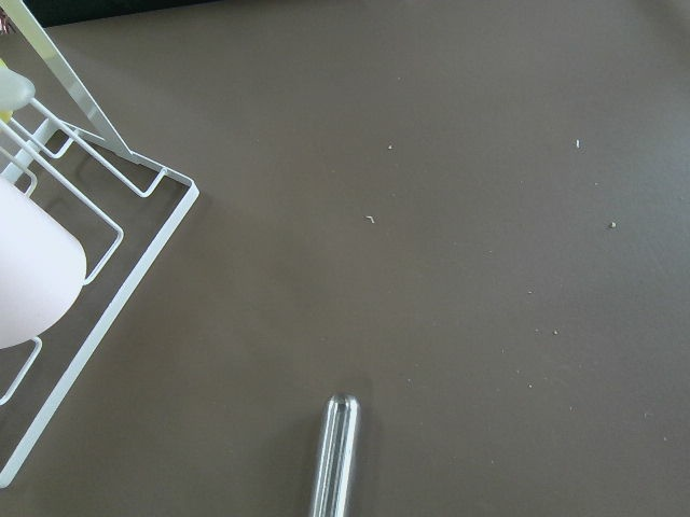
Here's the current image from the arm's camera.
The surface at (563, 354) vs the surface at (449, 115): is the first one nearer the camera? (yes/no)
yes
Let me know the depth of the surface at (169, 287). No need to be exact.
347 millimetres
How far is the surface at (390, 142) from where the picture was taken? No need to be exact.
391 millimetres
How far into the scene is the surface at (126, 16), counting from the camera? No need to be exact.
432 millimetres
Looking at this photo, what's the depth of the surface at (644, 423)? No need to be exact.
319 millimetres
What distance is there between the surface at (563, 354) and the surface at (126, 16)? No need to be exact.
443 millimetres
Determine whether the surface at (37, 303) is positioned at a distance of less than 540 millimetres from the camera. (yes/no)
yes
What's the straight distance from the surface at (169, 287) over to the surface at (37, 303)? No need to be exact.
113 millimetres
